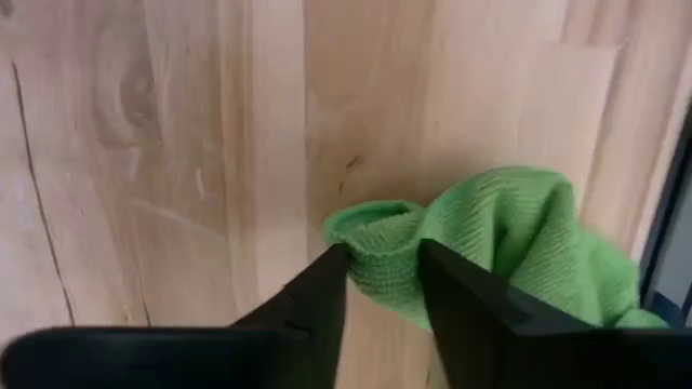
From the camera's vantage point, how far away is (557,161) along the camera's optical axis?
0.15 meters

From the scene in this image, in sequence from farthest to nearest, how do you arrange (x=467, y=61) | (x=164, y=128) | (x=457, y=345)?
(x=467, y=61) → (x=164, y=128) → (x=457, y=345)

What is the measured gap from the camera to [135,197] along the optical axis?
10.7 centimetres

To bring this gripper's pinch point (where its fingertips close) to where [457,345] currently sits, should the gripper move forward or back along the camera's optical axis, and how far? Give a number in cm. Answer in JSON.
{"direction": "back", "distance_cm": 3.2}

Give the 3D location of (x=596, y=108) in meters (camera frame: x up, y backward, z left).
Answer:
(0.039, -0.150, -0.107)

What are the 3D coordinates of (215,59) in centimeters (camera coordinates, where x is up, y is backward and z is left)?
(4.1, -10.2, 3.9)

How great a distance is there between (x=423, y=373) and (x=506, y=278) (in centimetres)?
7.6

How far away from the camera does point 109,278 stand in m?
0.11

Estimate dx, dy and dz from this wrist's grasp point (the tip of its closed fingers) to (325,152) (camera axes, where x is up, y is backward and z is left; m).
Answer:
(0.035, -0.011, 0.018)

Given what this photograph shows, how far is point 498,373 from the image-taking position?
0.201ft

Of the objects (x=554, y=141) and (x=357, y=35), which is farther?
(x=554, y=141)

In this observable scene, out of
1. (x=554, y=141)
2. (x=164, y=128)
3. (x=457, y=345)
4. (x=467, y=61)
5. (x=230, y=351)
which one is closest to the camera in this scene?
(x=230, y=351)

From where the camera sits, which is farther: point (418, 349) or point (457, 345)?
point (418, 349)

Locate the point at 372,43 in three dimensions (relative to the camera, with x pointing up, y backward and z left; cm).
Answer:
(5.1, -11.4, -0.8)

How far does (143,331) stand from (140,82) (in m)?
0.09

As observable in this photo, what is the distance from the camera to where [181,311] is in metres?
0.12

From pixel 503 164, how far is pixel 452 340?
89 millimetres

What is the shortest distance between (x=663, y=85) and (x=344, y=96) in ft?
0.49

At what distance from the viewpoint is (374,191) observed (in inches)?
5.14

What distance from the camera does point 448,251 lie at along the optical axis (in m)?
0.10

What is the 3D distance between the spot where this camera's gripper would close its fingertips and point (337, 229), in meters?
0.02

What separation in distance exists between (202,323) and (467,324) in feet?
0.31

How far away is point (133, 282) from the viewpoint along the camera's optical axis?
0.374 feet

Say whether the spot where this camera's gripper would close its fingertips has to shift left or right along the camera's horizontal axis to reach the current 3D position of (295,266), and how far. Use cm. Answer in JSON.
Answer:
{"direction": "left", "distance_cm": 3.0}

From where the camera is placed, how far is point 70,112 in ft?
0.31

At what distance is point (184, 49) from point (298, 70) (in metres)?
0.03

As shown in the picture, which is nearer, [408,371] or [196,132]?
[196,132]
